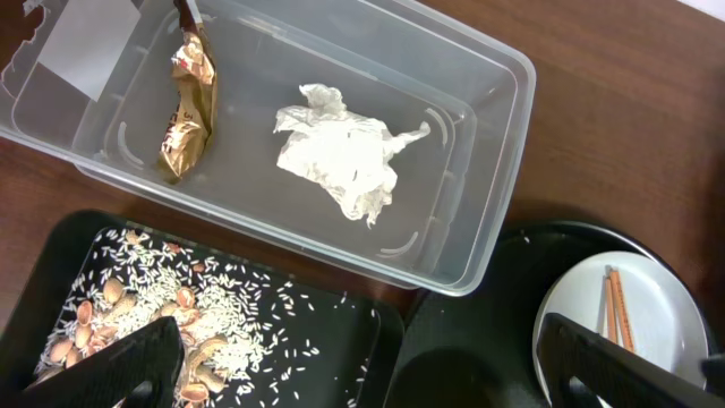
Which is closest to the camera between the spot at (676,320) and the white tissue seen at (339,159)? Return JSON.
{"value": "white tissue seen at (339,159)"}
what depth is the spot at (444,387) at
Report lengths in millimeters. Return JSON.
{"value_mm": 336}
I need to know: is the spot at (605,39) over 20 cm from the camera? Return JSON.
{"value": true}
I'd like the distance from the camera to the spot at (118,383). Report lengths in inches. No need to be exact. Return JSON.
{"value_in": 3}
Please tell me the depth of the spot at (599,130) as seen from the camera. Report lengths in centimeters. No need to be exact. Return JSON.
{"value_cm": 41}
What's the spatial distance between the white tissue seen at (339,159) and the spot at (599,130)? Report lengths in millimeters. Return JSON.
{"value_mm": 306}
